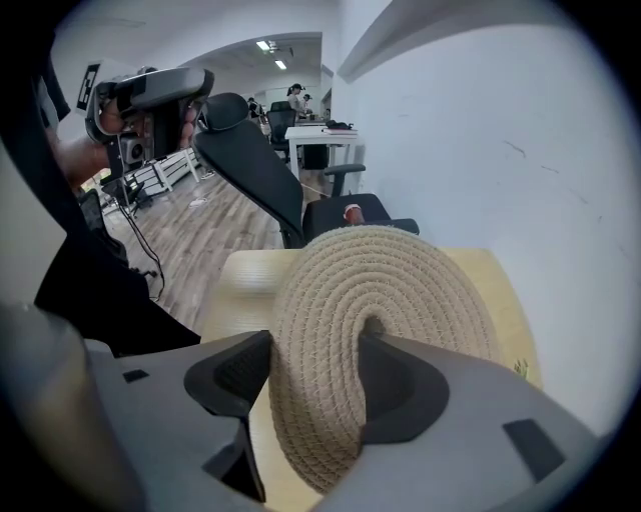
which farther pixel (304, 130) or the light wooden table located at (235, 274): pixel (304, 130)
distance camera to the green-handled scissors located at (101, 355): can't see any green-handled scissors
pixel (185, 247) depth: 1259 mm
